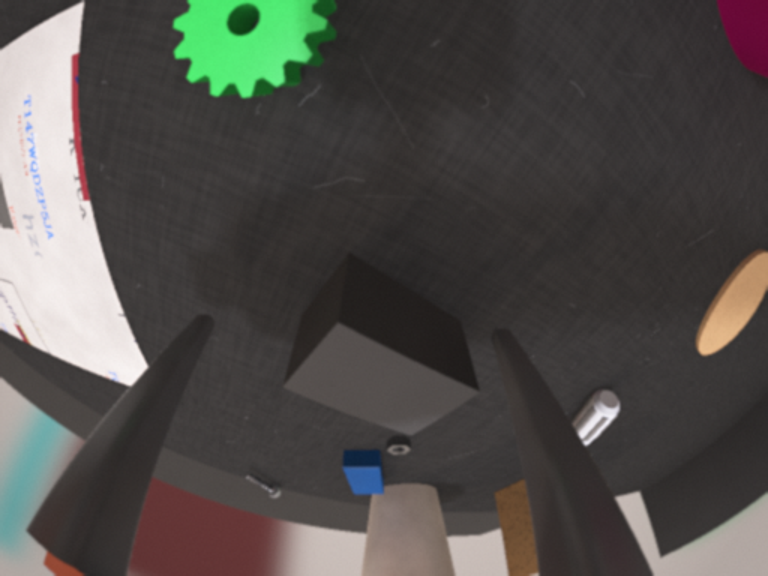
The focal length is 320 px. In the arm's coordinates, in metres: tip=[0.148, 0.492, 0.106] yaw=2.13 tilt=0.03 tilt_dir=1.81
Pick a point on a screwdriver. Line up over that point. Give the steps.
Screwdriver: pixel (596, 414)
Spot straight below the gripper: (351, 294)
Gap right in the picture: about 0.141 m
Gap up in the picture: about -0.074 m
Picture right, in the arm's axes = (cos(yaw), sin(yaw)) = (cos(2.13), sin(2.13)) = (-0.531, 0.848)
Picture up, in the arm's axes = (-sin(yaw), cos(yaw)) = (-0.848, -0.531)
Move = gap right * picture right + gap up * picture up = 0.141 * (-0.531, 0.848) + (-0.074) * (-0.848, -0.531) = (-0.012, 0.159) m
Goal = tip + move = (0.148, 0.492) + (-0.012, 0.159) = (0.136, 0.651) m
Distance to move = sqrt((-0.012)^2 + 0.159^2) = 0.159 m
Lined up already (within 0.02 m)? 0.159 >= 0.02, so no
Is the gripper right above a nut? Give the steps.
Nut: pixel (398, 441)
Spot straight below the gripper: (351, 294)
Gap right in the picture: about 0.024 m
Gap up in the picture: about -0.105 m
Picture right, in the arm's axes = (cos(yaw), sin(yaw)) = (cos(2.13), sin(2.13)) = (-0.531, 0.848)
Picture up, in the arm's axes = (-sin(yaw), cos(yaw)) = (-0.848, -0.531)
Move = gap right * picture right + gap up * picture up = 0.024 * (-0.531, 0.848) + (-0.105) * (-0.848, -0.531) = (0.076, 0.076) m
Goal = tip + move = (0.148, 0.492) + (0.076, 0.076) = (0.224, 0.568) m
Distance to move = sqrt(0.076^2 + 0.076^2) = 0.107 m
Lined up (within 0.02 m)? 0.107 >= 0.02, so no
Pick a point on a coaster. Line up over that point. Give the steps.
Coaster: pixel (729, 303)
Spot straight below the gripper: (351, 294)
Gap right in the picture: about 0.238 m
Gap up in the picture: about 0.001 m
Picture right, in the arm's axes = (cos(yaw), sin(yaw)) = (cos(2.13), sin(2.13)) = (-0.531, 0.848)
Picture up, in the arm's axes = (-sin(yaw), cos(yaw)) = (-0.848, -0.531)
Move = gap right * picture right + gap up * picture up = 0.238 * (-0.531, 0.848) + 0.001 * (-0.848, -0.531) = (-0.127, 0.201) m
Goal = tip + move = (0.148, 0.492) + (-0.127, 0.201) = (0.021, 0.693) m
Distance to move = sqrt((-0.127)^2 + 0.201^2) = 0.238 m
Lined up already (within 0.02 m)? 0.238 >= 0.02, so no
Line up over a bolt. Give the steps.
Bolt: pixel (272, 488)
Spot straight below the gripper: (351, 294)
Gap right in the picture: about -0.079 m
Gap up in the picture: about -0.213 m
Picture right, in the arm's axes = (cos(yaw), sin(yaw)) = (cos(2.13), sin(2.13)) = (-0.531, 0.848)
Picture up, in the arm's axes = (-sin(yaw), cos(yaw)) = (-0.848, -0.531)
Move = gap right * picture right + gap up * picture up = -0.079 * (-0.531, 0.848) + (-0.213) * (-0.848, -0.531) = (0.223, 0.046) m
Goal = tip + move = (0.148, 0.492) + (0.223, 0.046) = (0.371, 0.538) m
Distance to move = sqrt(0.223^2 + 0.046^2) = 0.228 m
Lined up already (within 0.02 m)? 0.228 >= 0.02, so no
